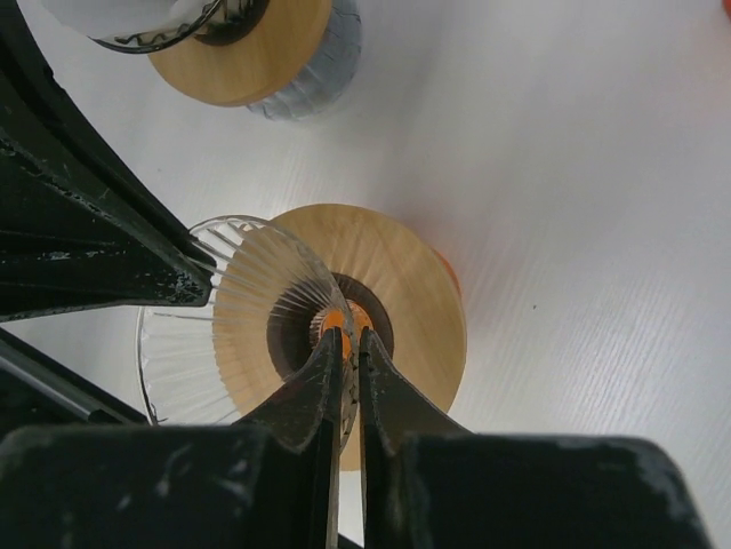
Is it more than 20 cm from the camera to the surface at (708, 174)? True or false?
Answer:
True
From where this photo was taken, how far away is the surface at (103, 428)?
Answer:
3.3 cm
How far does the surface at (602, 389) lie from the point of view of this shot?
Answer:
29.1 cm
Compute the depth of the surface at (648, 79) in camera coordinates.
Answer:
27.1 cm
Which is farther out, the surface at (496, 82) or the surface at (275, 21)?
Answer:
The surface at (496, 82)
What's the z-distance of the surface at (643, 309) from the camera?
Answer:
28.0 cm
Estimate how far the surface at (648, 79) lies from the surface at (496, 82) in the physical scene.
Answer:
9.0 cm
